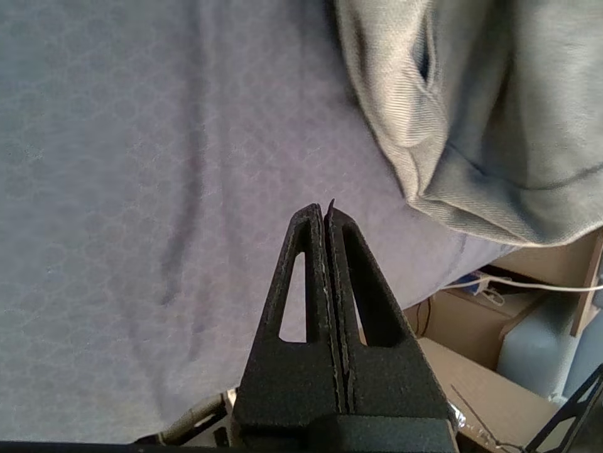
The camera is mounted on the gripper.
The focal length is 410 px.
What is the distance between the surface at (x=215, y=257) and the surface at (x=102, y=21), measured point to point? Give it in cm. 10.1 cm
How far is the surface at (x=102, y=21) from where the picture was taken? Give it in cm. 12.8 cm
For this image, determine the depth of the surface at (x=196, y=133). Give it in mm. 162 mm
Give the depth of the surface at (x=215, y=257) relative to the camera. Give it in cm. 18.5 cm
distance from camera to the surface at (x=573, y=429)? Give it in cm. 46.6 cm
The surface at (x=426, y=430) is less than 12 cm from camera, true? yes
